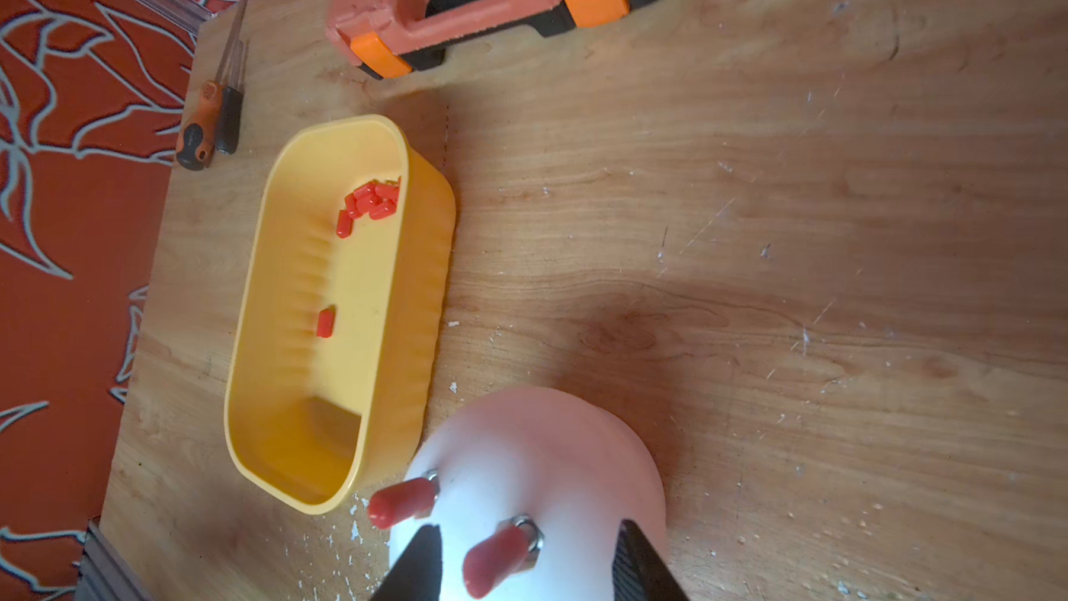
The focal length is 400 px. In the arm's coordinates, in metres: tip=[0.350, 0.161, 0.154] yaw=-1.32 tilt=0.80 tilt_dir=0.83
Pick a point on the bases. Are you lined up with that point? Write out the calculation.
Bases: at (531, 534)
Spot straight below the gripper: (598, 502)
Gap right in the image: about -0.015 m
Gap up in the image: about -0.007 m
Image right, in the arm's axes = (cos(yaw), sin(yaw)) = (cos(-1.32), sin(-1.32)) = (0.248, -0.969)
Image up, in the arm's axes = (-sin(yaw), cos(yaw)) = (0.969, 0.248)
Move = gap right * image right + gap up * image up = -0.015 * (0.248, -0.969) + (-0.007) * (0.969, 0.248) = (-0.011, 0.013) m
New position = tip + move = (0.350, 0.161) + (-0.011, 0.013) = (0.339, 0.174) m
Distance to move = sqrt((-0.011)^2 + 0.013^2) = 0.017 m
Lined up (within 0.02 m)? 0.017 < 0.02, so yes
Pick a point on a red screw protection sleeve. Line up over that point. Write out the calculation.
Red screw protection sleeve: at (496, 559)
Spot straight below the gripper: (598, 502)
Gap right in the image: about -0.017 m
Gap up in the image: about -0.009 m
Image right, in the arm's axes = (cos(yaw), sin(yaw)) = (cos(-1.32), sin(-1.32)) = (0.248, -0.969)
Image up, in the arm's axes = (-sin(yaw), cos(yaw)) = (0.969, 0.248)
Move = gap right * image right + gap up * image up = -0.017 * (0.248, -0.969) + (-0.009) * (0.969, 0.248) = (-0.013, 0.014) m
New position = tip + move = (0.350, 0.161) + (-0.013, 0.014) = (0.337, 0.175) m
Distance to move = sqrt((-0.013)^2 + 0.014^2) = 0.019 m
Lined up to begin with (within 0.02 m)? 0.019 < 0.02, so yes
